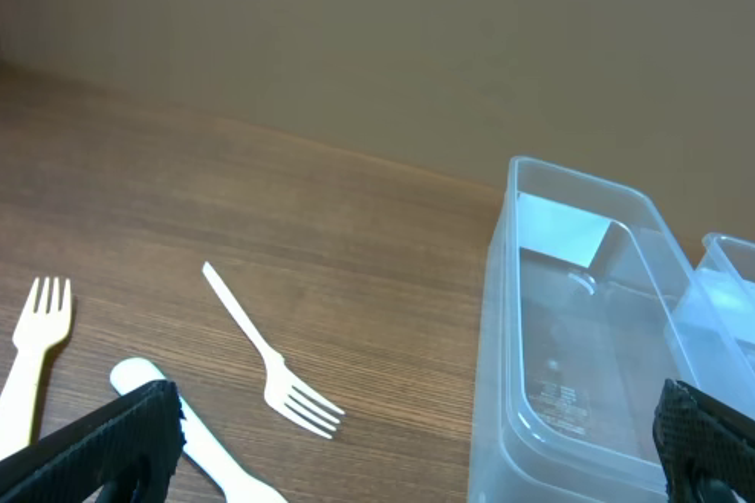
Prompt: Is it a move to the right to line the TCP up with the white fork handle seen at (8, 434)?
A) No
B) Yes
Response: A)

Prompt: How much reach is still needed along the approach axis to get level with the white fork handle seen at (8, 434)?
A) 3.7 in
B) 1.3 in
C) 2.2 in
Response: A)

